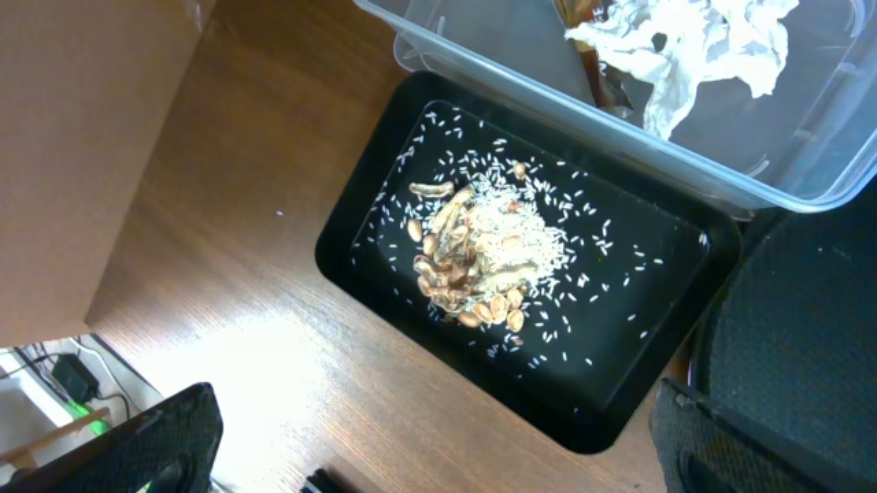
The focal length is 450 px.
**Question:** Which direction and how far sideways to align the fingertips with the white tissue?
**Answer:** 18.1 cm right.

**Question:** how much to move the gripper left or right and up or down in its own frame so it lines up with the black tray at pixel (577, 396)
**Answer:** 10.6 cm right, then 18.0 cm down.

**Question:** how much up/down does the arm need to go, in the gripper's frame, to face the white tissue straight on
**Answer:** 7.1 cm up.

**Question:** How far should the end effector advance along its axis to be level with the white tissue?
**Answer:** 23.8 cm.

